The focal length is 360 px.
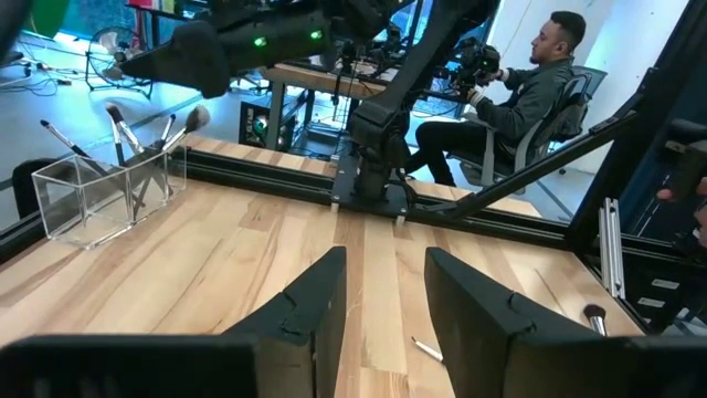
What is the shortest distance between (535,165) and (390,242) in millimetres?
256

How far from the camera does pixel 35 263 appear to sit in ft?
1.17

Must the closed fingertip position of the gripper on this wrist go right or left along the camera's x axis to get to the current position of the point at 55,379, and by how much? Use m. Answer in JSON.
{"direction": "left", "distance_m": 0.041}

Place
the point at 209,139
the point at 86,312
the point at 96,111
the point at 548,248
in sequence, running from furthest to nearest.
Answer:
the point at 96,111 → the point at 209,139 → the point at 548,248 → the point at 86,312

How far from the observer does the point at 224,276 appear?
1.286 ft

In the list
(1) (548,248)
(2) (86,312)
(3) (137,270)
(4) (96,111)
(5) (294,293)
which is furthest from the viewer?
(4) (96,111)

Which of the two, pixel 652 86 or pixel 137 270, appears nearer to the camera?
pixel 137 270

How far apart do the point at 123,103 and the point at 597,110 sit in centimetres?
446.3

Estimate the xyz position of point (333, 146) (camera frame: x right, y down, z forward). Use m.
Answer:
(-0.173, -0.427, 2.740)

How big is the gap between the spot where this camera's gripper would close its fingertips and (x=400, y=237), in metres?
0.44

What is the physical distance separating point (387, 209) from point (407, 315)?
0.20 m

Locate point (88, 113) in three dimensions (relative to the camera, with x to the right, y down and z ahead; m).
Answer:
(-2.182, -0.728, 2.894)

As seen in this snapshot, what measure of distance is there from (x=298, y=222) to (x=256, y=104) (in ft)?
6.49

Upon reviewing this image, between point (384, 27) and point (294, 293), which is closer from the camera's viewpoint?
point (294, 293)

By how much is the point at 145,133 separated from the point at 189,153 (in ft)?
8.36

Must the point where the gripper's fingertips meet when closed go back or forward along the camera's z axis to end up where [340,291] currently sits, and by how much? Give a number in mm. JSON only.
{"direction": "back", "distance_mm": 24}

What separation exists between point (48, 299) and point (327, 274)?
369mm

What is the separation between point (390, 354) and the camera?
344 millimetres

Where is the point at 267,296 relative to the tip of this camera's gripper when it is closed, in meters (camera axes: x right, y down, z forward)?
(-0.103, 0.081, 0.270)

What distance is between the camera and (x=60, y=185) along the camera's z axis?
0.39 m

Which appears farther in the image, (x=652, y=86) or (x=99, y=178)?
(x=652, y=86)

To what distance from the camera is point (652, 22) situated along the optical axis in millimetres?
3066

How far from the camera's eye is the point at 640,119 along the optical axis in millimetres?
500

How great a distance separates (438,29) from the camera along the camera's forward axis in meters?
0.52

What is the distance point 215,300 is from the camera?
36.1 cm

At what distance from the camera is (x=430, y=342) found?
366 millimetres

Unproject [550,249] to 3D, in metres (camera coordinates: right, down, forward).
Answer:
(0.328, 0.079, 0.599)
